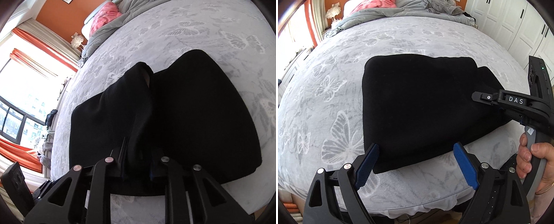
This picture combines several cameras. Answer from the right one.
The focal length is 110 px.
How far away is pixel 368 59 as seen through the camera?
27.6cm

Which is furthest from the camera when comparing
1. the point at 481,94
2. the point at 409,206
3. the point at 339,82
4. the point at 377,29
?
the point at 377,29

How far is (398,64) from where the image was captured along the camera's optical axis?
0.17m

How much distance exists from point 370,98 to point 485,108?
0.646 feet

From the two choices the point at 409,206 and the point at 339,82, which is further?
the point at 339,82

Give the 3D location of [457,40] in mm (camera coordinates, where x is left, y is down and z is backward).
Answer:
(-213, -394, -426)

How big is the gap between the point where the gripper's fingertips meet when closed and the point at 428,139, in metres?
0.02

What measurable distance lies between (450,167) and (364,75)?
21.1 centimetres

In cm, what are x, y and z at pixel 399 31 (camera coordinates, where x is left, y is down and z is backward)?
(8.6, -42.7, -41.6)

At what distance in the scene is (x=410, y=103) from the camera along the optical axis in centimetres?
14.9

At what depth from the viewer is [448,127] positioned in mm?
149

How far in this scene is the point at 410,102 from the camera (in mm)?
150

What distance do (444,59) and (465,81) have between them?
0.203 feet

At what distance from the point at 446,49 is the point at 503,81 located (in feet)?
0.84

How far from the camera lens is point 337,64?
263 mm

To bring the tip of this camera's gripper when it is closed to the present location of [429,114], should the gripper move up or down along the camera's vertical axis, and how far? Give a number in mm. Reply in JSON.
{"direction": "up", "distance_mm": 36}

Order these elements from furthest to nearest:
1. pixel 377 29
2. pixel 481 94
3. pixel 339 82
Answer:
pixel 377 29 → pixel 339 82 → pixel 481 94

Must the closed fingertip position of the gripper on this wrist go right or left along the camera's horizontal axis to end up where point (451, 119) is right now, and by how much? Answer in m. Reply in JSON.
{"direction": "right", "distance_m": 0.052}

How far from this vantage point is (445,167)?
6.12 inches

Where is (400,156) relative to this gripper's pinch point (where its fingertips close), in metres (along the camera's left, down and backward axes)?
(0.021, 0.018, -0.001)

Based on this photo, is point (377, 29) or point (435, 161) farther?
point (377, 29)

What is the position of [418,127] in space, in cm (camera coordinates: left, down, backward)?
(-0.3, 1.5, -14.1)

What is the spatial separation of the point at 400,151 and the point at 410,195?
78 mm

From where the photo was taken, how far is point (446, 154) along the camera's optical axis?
16.6 centimetres

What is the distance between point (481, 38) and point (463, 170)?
1.02 metres

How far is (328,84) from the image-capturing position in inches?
8.59

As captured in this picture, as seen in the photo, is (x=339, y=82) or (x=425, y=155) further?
(x=339, y=82)
